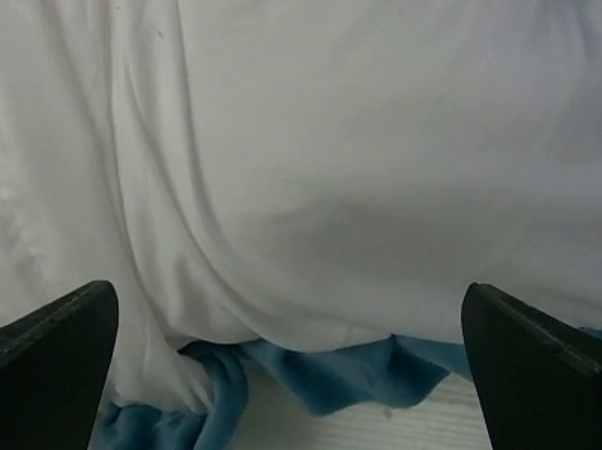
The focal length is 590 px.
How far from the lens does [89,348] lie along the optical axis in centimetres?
13.0

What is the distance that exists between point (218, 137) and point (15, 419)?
0.112 metres

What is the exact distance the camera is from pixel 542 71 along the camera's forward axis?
0.196m

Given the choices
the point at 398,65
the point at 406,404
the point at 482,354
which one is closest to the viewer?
the point at 482,354

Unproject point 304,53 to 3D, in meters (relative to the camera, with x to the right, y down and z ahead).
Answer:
(0.001, -0.056, 0.190)

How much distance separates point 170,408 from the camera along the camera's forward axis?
0.255 metres

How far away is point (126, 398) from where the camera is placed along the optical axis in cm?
24.2

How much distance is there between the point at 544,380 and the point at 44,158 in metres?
0.158

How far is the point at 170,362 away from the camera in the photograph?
23.2 centimetres

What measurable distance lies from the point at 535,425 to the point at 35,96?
0.166 metres

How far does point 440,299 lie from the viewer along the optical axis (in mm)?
219

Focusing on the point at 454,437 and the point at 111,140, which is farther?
the point at 454,437

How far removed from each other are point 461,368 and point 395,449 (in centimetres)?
9.5

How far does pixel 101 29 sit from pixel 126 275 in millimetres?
84

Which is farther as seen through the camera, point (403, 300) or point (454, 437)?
point (454, 437)

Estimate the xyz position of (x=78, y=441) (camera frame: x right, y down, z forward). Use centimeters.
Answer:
(-4.7, 4.6, 12.3)

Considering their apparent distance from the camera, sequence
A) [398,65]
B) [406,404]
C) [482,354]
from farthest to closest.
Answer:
[406,404] > [398,65] > [482,354]

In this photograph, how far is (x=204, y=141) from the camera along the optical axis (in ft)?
0.620

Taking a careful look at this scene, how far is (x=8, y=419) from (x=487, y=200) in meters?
0.158

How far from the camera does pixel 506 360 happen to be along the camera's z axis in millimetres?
117

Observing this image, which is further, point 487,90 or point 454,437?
point 454,437

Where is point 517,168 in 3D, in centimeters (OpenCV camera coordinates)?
(7.2, -1.9, 19.9)

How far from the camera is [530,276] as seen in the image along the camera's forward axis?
0.215 meters
